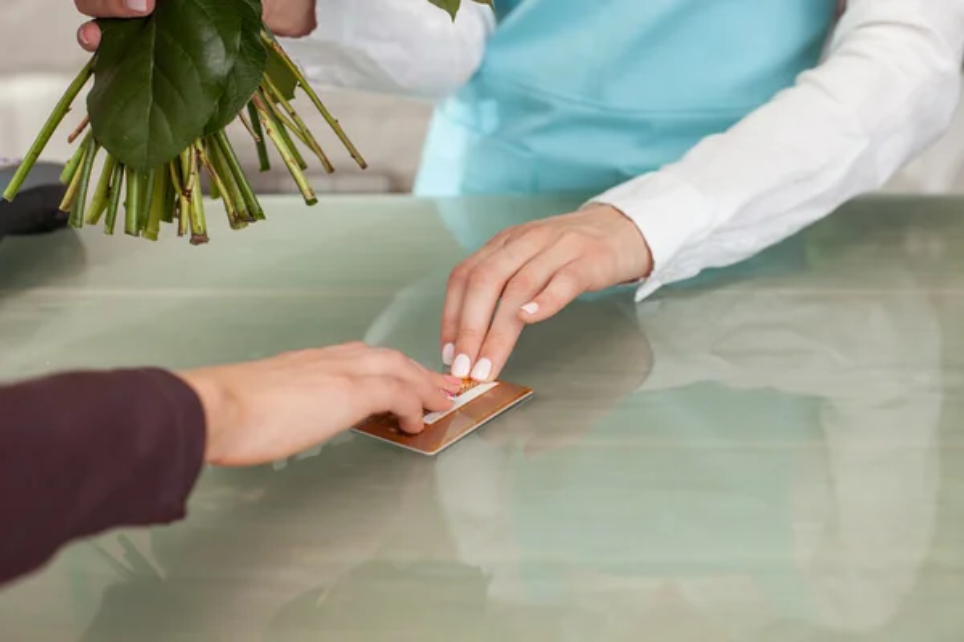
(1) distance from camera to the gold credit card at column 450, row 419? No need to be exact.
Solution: 0.96 m
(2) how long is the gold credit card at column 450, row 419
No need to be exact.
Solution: 0.10 m
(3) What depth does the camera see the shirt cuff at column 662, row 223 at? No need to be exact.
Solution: 1.16 m
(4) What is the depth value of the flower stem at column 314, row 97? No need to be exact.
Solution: 1.00 m
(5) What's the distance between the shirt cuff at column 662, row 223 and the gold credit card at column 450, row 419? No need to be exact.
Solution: 0.27 m
